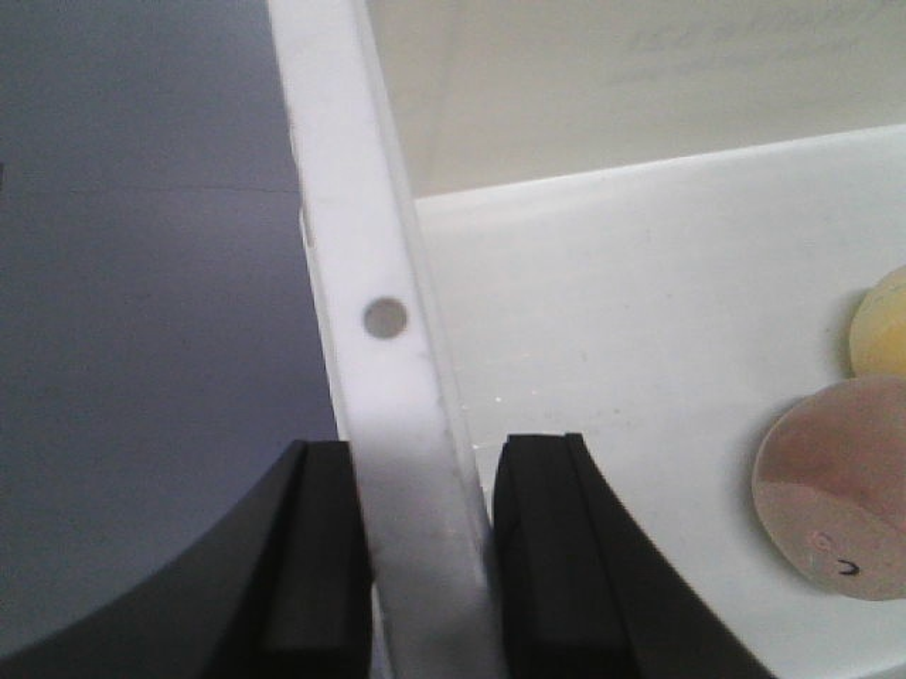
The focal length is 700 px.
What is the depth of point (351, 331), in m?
0.093
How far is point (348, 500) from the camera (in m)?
0.093
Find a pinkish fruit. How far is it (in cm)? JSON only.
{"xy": [835, 495], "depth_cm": 25.4}
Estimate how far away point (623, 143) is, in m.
0.350
